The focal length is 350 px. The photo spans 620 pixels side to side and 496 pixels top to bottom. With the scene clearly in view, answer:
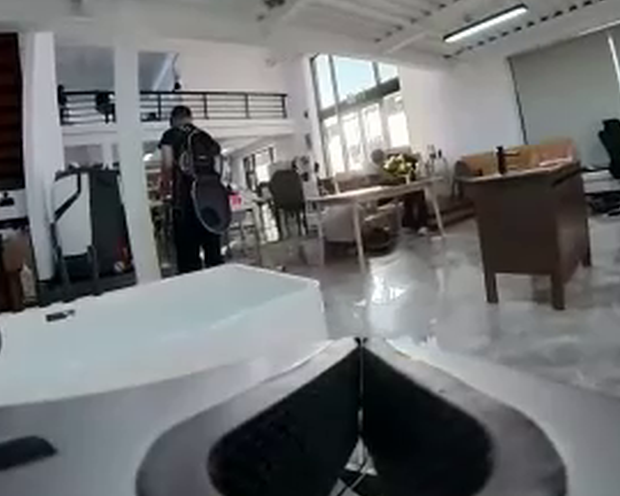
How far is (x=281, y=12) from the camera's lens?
314.9 centimetres

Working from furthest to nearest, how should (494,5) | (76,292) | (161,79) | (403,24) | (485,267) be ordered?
(161,79) > (403,24) > (494,5) > (76,292) > (485,267)

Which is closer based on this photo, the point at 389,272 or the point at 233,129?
the point at 389,272

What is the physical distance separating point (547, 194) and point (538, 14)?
383.8 cm

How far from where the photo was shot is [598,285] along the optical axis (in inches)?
67.03

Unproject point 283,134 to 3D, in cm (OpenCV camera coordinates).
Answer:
(-39.9, -158.2, 472.3)

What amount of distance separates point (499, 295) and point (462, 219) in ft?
9.965

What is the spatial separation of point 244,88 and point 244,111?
1.129ft

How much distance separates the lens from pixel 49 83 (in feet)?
9.804

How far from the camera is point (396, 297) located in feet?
8.057

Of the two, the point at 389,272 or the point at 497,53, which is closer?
the point at 389,272

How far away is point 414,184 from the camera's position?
332.0 centimetres

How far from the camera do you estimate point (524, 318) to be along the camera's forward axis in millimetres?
1659

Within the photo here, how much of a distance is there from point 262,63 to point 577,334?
16.215 ft

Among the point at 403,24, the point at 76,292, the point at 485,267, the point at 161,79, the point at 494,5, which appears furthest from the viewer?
the point at 161,79

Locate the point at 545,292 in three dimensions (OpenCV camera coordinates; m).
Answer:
(1.408, 0.332, 1.860)

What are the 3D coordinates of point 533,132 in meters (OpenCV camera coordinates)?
(3.052, -1.484, 3.935)

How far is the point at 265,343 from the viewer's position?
3.073 feet

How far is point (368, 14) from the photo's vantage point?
352.4 centimetres

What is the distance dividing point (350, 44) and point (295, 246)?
2742 millimetres

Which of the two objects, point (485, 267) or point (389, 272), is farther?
point (389, 272)

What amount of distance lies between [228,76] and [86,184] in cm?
247.7

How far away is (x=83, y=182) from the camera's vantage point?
125.07 inches
